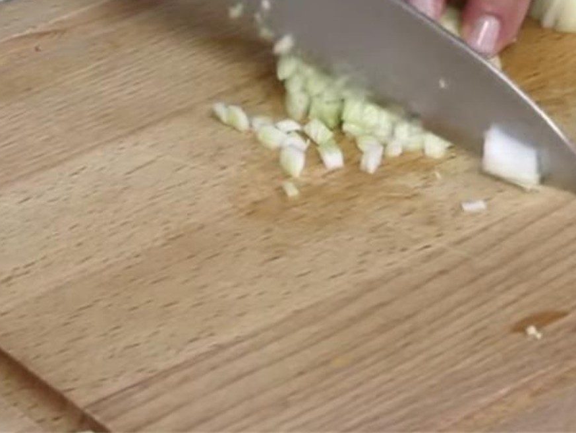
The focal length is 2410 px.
Input: How long is the diced onion piece at <510, 160> please?
Output: 0.9 inches
